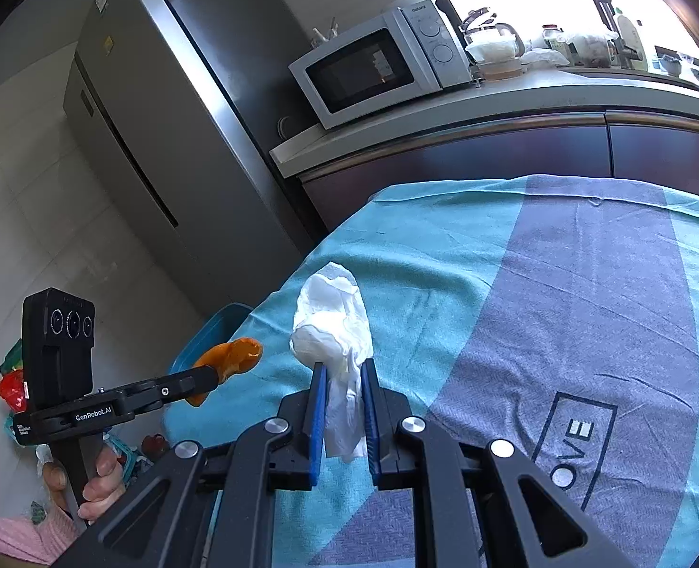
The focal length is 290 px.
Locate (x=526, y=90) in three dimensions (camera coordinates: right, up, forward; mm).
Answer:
(311, 344, 354)

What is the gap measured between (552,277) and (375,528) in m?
0.198

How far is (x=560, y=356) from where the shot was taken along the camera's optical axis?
5.22 inches

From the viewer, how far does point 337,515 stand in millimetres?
121

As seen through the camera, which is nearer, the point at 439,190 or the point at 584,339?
the point at 584,339

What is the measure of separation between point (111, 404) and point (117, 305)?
130.5 cm

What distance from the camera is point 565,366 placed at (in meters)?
0.126

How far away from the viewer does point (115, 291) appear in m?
1.025

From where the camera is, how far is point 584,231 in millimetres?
187

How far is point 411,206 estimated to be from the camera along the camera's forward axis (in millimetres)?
347

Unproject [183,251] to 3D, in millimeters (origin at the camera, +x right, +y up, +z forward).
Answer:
(-664, 136, 1029)

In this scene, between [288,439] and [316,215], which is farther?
[316,215]

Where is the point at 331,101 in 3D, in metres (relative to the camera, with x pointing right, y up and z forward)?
(-0.048, 0.527, 0.717)

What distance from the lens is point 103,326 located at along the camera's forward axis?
0.959 meters

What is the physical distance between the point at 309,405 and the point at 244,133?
72.4 cm

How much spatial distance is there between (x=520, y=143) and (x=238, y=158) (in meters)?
0.609

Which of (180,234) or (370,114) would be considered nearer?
(370,114)

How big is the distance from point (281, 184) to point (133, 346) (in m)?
1.066

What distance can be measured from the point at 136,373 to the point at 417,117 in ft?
4.870

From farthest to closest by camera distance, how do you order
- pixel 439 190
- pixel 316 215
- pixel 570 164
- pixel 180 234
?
pixel 180 234, pixel 316 215, pixel 570 164, pixel 439 190

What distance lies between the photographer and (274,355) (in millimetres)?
248

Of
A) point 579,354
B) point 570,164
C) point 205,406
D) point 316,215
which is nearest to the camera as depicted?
point 579,354

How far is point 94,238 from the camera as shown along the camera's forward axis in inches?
36.93
